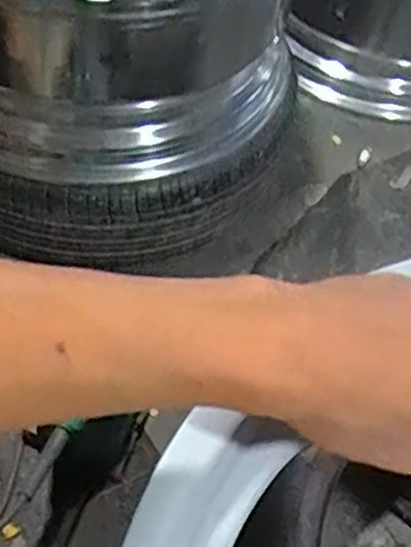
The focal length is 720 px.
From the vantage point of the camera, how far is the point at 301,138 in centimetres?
107.3

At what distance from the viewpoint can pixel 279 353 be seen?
26.7 cm

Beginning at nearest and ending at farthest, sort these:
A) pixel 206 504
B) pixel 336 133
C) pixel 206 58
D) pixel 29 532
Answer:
pixel 206 504, pixel 29 532, pixel 206 58, pixel 336 133

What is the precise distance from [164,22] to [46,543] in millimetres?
512

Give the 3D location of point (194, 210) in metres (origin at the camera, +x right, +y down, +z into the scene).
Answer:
(-0.014, -0.073, 0.838)

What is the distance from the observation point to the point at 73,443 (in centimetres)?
73.0

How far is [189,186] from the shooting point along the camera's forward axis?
816 millimetres

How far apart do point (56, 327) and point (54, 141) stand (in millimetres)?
644

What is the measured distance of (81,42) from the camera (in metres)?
0.722

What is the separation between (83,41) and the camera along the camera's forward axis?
722 mm

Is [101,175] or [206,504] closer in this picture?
[206,504]

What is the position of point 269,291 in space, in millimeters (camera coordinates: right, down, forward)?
(24, 7, 282)

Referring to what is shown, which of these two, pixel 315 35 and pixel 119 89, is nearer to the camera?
pixel 119 89

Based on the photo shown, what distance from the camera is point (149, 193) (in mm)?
803

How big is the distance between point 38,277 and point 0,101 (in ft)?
1.931

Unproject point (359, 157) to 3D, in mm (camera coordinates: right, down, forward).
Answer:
(223, -170, 1085)

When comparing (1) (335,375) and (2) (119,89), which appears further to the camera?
(2) (119,89)

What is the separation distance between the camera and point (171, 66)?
0.749m

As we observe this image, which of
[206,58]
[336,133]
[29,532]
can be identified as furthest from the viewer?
[336,133]

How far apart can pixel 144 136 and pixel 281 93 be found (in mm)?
180

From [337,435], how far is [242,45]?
23.68 inches

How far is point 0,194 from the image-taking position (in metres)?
0.797

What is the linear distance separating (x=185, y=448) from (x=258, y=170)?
1.860 ft
